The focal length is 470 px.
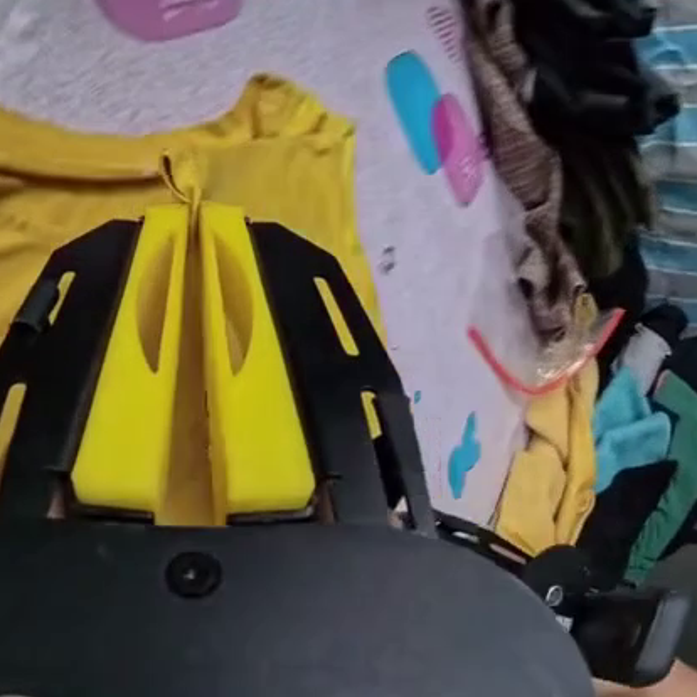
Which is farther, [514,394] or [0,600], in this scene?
[514,394]

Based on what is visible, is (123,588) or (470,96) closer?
(123,588)

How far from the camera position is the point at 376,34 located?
492 millimetres

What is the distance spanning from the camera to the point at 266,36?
35.0 centimetres

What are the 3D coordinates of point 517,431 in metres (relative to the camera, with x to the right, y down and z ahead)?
(0.314, 0.160, 0.887)

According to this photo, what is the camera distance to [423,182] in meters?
0.564

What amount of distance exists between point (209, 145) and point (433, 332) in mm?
369

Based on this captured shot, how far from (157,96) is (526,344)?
0.758m

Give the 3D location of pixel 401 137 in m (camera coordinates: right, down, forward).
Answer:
(0.072, -0.236, 0.524)

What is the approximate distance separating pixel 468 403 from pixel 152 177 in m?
0.547

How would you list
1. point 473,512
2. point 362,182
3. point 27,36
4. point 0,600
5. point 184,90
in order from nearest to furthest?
point 0,600 < point 27,36 < point 184,90 < point 362,182 < point 473,512

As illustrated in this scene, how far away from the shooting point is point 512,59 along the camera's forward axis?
65.9cm

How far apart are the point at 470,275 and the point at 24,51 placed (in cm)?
60.5

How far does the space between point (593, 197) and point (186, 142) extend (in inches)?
29.38

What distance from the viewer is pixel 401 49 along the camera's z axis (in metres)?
0.539

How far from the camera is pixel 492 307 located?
0.739 meters

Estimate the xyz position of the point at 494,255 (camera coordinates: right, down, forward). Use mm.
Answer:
(232, -132, 742)

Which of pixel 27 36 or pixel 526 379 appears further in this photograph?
pixel 526 379

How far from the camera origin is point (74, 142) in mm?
227

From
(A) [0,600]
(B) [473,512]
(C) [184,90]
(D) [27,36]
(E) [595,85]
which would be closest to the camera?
(A) [0,600]

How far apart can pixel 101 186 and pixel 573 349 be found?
89.4 cm

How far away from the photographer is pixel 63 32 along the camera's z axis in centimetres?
21.1

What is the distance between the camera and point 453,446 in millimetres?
659
